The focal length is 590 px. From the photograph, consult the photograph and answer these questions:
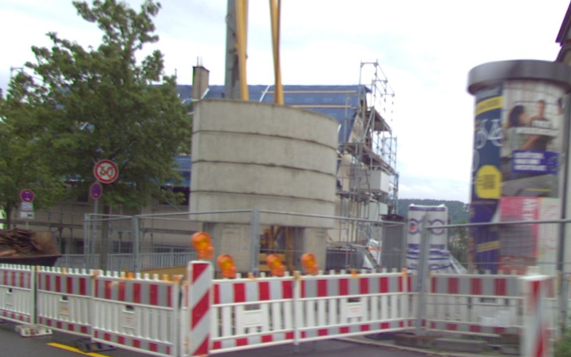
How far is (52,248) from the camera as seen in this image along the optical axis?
14902 mm

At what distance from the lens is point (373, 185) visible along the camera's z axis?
28.3 metres

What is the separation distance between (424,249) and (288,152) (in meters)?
6.40

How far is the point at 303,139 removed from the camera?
1237cm

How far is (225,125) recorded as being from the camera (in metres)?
12.0

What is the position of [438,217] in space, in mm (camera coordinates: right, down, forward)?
(4396, 1068, 16488)

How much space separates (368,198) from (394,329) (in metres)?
17.6

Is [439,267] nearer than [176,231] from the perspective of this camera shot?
Yes

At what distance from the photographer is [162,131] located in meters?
16.9

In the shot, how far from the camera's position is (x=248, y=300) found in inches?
302

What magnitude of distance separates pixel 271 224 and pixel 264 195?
0.58m

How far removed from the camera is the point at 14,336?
10.3m

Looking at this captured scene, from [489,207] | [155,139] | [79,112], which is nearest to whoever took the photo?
[79,112]

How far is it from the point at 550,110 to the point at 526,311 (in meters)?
5.39

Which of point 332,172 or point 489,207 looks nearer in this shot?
point 332,172

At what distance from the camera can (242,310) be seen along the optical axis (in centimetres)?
750

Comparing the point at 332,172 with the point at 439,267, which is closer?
the point at 332,172

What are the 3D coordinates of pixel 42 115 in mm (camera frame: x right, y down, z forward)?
(-5655, -1391, 14787)

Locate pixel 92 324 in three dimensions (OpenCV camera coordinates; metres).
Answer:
(-2.70, 2.02, 8.47)

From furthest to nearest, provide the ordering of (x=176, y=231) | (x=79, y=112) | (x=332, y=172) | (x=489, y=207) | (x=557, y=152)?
1. (x=176, y=231)
2. (x=489, y=207)
3. (x=79, y=112)
4. (x=332, y=172)
5. (x=557, y=152)

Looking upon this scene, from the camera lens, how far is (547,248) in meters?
8.18

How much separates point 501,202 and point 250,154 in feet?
50.0

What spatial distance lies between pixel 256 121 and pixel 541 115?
18.5 feet
